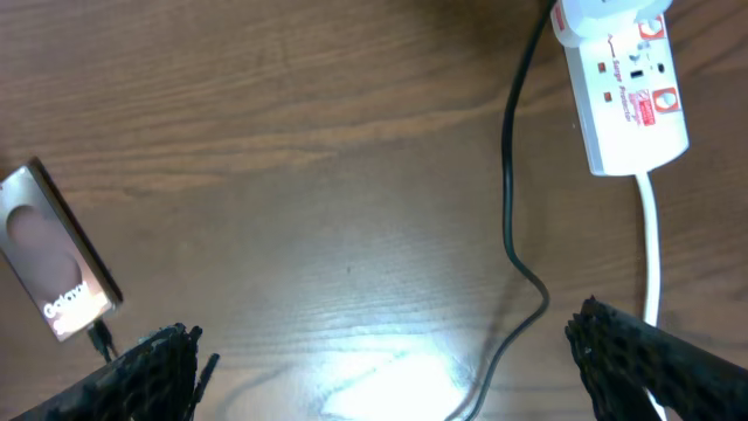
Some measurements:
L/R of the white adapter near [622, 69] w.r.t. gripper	Right.
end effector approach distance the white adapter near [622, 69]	0.222 metres.
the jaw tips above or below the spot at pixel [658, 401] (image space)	Above.
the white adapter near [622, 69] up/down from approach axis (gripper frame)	Up: 0.050 metres.
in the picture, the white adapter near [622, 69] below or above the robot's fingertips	Above.
